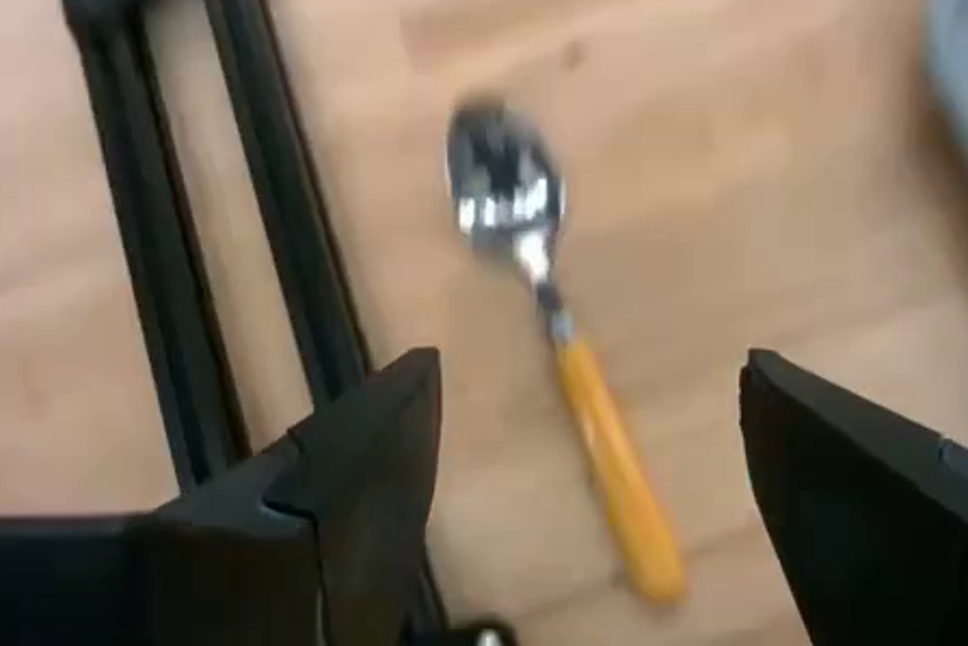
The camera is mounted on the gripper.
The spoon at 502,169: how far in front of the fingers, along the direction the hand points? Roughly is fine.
7 inches
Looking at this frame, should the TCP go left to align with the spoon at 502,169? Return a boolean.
true
